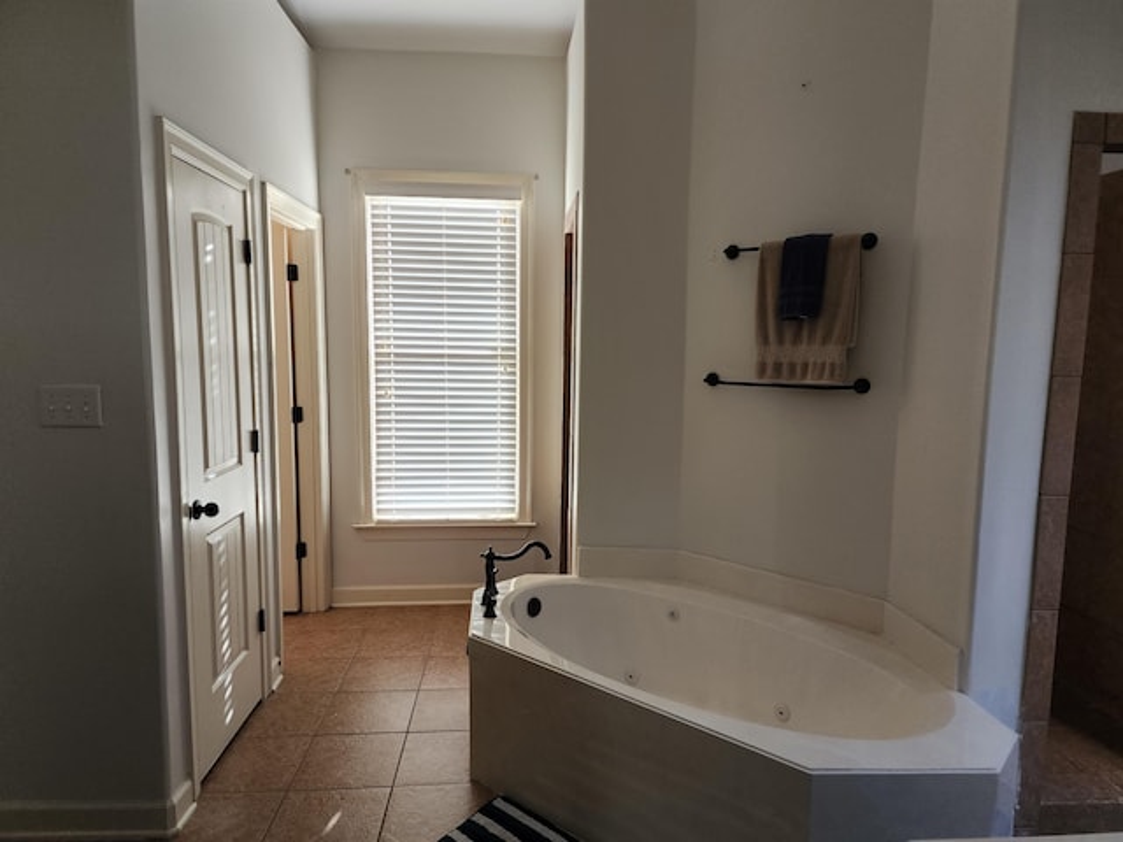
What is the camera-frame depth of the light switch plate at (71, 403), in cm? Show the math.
Edges: (39, 406), (102, 406)
True size across the view ≈ 18.0 cm
Size in the image = 102 - 39 = 63 px
Focal length ≈ 650 px
Distance = focal length · true size / size in the image = 650 · 18.0 / 63 = 185.7 cm
